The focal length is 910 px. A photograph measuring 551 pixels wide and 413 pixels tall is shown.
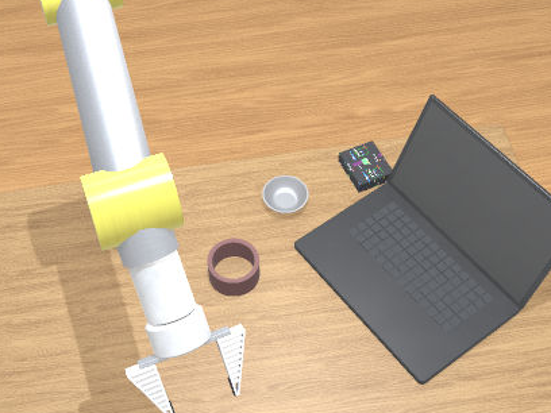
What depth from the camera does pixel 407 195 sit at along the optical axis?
173.0 cm

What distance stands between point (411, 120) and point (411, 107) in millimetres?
53

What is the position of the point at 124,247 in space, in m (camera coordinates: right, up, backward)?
(-0.176, -0.048, -1.056)

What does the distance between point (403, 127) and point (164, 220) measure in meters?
1.731

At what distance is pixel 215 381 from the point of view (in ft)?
5.040

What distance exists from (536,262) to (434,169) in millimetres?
248

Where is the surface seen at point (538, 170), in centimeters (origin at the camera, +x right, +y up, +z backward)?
(74.0, 10.2, -259.6)

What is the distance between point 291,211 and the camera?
1.706 m

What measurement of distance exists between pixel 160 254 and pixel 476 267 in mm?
777

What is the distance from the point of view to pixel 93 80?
1077 millimetres

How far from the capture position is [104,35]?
43.30 inches

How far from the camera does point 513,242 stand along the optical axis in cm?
157.6

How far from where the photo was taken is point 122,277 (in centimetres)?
165.1

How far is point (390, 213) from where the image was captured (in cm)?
171.8

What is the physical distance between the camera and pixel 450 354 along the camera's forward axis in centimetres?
155.5

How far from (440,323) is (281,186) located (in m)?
0.402

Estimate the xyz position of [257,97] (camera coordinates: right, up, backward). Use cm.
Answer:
(-5.6, 33.1, -275.3)
